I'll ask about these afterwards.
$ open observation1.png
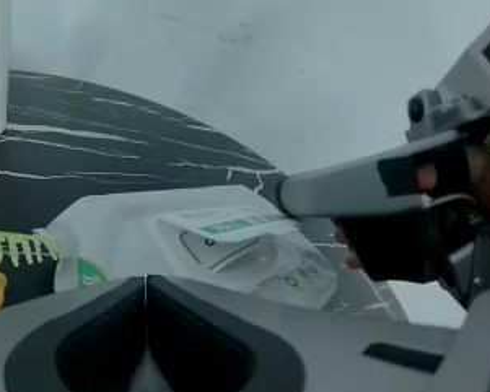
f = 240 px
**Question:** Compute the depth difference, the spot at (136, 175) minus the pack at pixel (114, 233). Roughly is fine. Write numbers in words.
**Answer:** Thirteen centimetres.

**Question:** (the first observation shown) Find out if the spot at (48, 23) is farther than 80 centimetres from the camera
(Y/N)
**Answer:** N.

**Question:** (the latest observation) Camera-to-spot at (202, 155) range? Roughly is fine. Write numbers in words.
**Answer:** Thirty-six centimetres.

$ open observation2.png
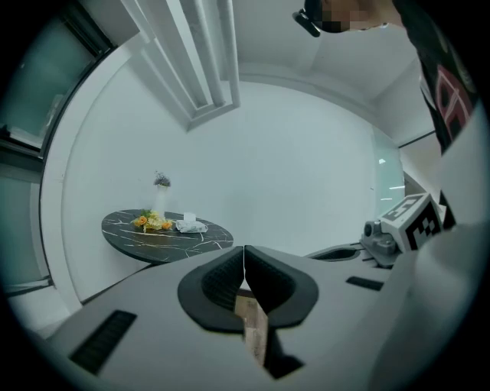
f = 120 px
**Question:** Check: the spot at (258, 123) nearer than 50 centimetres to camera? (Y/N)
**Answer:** N.

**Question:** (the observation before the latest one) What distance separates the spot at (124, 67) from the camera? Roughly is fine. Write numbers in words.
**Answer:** Forty-four centimetres.

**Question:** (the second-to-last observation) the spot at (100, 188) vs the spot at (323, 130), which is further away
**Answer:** The spot at (323, 130).

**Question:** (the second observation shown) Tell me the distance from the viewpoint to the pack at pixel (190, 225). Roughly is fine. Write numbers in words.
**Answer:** Sixty-four centimetres.

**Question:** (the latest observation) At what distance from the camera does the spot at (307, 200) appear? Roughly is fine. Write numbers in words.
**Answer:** One hundred two centimetres.

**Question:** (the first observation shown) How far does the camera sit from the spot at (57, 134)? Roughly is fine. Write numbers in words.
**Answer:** Twenty-two centimetres.

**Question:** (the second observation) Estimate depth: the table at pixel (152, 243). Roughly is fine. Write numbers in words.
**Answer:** Thirty-eight centimetres.

